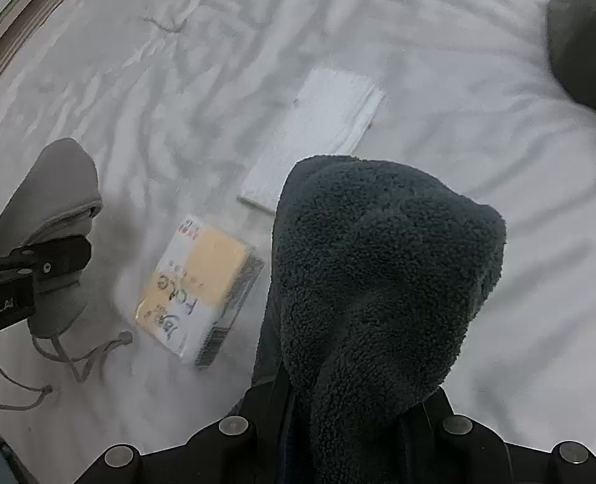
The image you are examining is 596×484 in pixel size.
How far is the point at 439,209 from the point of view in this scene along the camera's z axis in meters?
0.07

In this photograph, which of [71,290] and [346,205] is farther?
[71,290]

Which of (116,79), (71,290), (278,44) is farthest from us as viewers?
(116,79)

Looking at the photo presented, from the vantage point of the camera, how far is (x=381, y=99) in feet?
0.68

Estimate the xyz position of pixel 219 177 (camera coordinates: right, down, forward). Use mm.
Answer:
(-47, -39, 233)

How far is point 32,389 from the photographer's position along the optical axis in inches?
8.55

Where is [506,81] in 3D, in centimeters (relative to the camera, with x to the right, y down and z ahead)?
(11.4, -9.2, 18.7)

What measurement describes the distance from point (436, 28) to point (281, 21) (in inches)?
4.71

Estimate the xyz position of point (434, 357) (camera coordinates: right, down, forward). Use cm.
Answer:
(2.7, 2.3, 7.4)

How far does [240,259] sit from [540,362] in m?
0.14

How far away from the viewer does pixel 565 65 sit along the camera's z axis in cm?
16.7

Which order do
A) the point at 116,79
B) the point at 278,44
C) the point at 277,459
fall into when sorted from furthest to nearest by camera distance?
the point at 116,79
the point at 278,44
the point at 277,459

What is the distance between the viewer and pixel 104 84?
32.1 centimetres

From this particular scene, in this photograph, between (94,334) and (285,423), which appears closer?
(285,423)

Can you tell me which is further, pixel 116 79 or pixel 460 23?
pixel 116 79

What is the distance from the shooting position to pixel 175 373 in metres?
0.19

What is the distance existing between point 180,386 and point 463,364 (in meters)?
0.14

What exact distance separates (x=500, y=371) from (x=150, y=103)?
0.29 metres

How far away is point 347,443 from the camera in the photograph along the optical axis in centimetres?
7.6

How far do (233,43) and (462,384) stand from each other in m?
0.28

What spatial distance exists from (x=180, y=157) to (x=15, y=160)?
0.769 feet

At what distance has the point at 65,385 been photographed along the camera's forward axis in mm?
213

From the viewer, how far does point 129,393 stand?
197 mm
